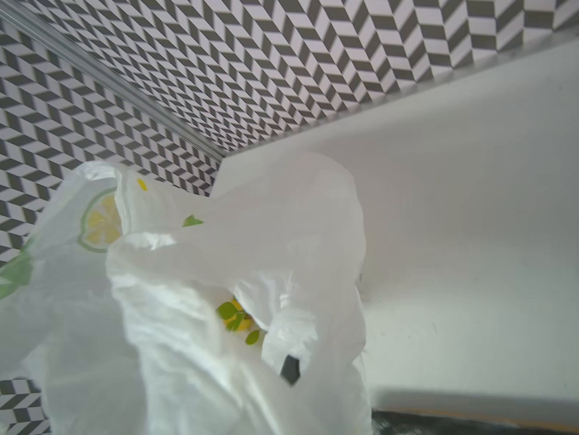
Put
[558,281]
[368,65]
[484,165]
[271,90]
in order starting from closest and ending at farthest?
[558,281], [484,165], [368,65], [271,90]

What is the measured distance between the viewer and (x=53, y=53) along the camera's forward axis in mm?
514

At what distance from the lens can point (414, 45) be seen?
13.09 inches

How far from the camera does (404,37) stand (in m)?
0.329

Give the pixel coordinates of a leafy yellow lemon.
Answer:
(239,320)

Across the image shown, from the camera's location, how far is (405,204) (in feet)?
0.981

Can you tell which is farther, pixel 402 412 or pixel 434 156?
pixel 434 156

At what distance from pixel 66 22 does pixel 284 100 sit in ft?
1.409

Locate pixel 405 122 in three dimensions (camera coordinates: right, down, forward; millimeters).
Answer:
(164, -125, 345)

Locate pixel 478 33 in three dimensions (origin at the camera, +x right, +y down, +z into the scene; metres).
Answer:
(0.229, -0.209, 0.299)

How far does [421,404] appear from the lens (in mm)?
220

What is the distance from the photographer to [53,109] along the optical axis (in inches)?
20.42

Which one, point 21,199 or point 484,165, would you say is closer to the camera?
point 484,165

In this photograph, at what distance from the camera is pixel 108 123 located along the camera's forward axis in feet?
1.919

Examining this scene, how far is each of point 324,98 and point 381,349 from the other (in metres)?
0.389

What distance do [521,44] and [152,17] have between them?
1.695ft

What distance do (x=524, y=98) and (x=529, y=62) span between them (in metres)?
0.046

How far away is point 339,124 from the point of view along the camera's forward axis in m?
0.427
